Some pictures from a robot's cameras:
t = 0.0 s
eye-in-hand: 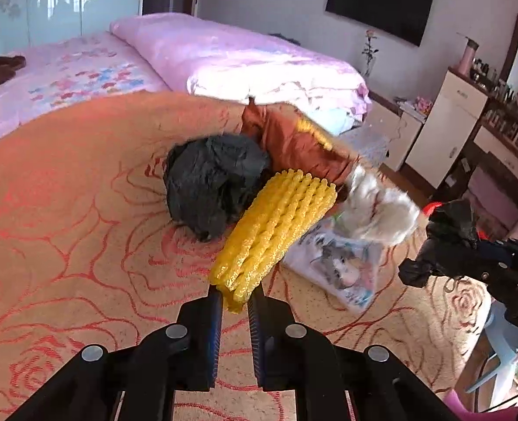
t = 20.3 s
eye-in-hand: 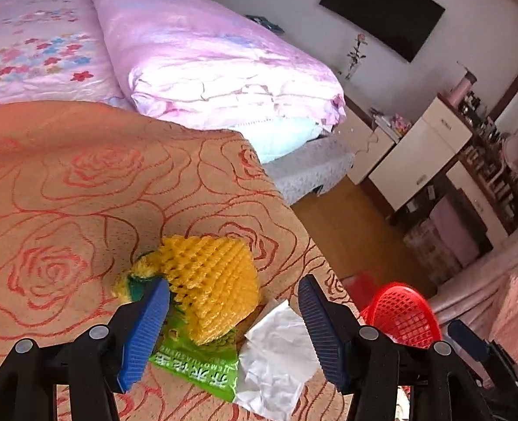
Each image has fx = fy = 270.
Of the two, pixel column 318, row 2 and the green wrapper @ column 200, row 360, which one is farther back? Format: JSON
{"estimate": "pixel column 318, row 2"}

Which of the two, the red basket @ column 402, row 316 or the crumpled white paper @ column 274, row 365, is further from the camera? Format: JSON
{"estimate": "red basket"}

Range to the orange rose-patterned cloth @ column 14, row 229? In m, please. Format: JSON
{"estimate_m": 0.144}

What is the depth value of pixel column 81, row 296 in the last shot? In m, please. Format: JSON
{"estimate_m": 0.149}

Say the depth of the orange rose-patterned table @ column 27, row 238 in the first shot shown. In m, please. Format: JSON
{"estimate_m": 0.153}

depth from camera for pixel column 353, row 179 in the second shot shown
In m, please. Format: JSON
{"estimate_m": 1.656}

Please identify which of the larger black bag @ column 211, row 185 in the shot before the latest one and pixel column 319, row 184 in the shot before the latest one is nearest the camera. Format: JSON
{"estimate": "pixel column 319, row 184 in the shot before the latest one"}

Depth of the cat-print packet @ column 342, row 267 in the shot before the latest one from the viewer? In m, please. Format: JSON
{"estimate_m": 0.179}

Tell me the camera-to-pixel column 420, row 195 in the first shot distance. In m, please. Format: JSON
{"estimate_m": 1.494}

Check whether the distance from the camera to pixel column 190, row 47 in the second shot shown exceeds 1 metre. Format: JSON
{"estimate": false}

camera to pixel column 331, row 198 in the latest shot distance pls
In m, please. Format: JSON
{"estimate_m": 1.421}

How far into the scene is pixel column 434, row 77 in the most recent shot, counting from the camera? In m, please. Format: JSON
{"estimate_m": 1.348}

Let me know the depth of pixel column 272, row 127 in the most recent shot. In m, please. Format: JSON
{"estimate_m": 0.790}

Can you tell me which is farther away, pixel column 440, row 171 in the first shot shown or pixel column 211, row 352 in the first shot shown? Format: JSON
{"estimate": "pixel column 440, row 171 in the first shot shown"}

